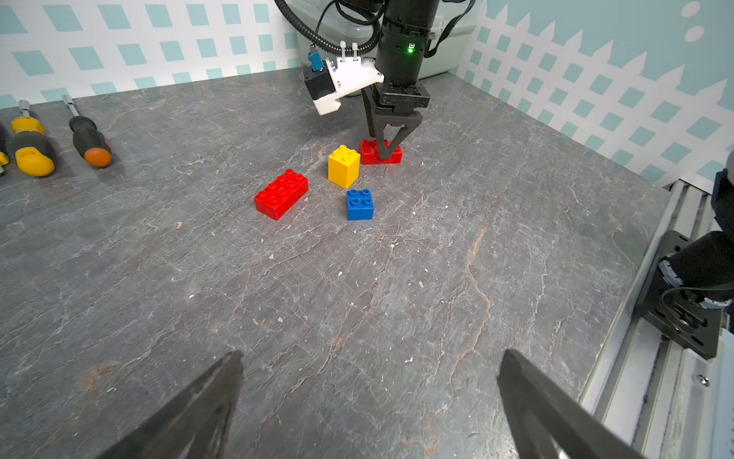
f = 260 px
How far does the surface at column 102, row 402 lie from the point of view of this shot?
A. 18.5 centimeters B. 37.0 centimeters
A.
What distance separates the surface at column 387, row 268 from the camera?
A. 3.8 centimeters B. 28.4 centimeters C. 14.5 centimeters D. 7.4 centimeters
B.
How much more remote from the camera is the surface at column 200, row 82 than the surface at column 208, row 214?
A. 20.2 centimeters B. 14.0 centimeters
A.
